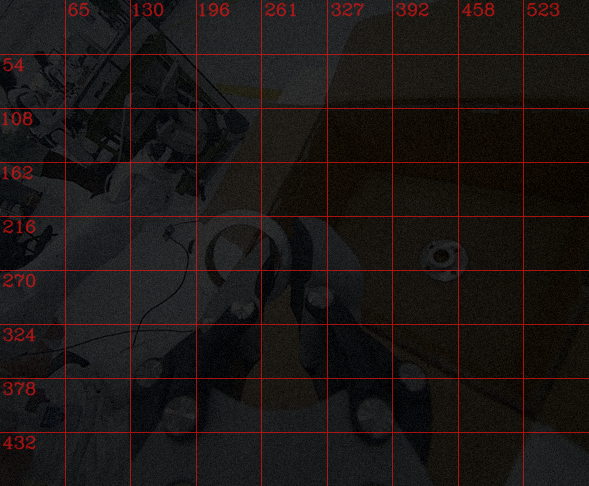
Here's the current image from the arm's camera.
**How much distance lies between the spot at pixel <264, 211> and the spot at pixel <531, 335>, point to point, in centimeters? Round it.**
34

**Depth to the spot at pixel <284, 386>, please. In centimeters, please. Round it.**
23

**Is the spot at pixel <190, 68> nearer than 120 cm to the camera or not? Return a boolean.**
False

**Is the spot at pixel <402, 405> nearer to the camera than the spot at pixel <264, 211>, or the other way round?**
spot at pixel <402, 405>

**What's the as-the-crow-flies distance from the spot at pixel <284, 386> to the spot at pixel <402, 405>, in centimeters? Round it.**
19

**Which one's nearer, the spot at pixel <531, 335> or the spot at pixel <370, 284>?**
spot at pixel <531, 335>

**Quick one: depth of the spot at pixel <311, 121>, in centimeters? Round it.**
35

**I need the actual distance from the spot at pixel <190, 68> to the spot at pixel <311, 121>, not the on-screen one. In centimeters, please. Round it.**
184

